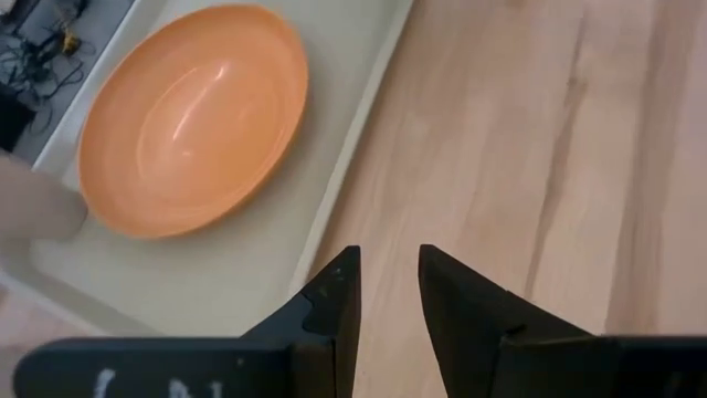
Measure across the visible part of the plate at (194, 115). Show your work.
Physical size ≈ 25.3 cm
Edge pixels: (98, 217), (288, 26)
Size in the image = √((288 - 98)² + (217 - 26)²) = 269 px
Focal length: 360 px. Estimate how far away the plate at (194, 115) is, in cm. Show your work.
Depth = focal length × physical size / size in the image = 360 × 25.3 / 269 = 33.9 cm
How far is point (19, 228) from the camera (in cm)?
32.3
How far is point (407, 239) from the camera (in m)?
0.27
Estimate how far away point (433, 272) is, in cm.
8.8
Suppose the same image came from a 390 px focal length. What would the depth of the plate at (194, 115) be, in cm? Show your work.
Depth = focal length × physical size / size in the image = 390 × 25.3 / 269 = 36.7 cm
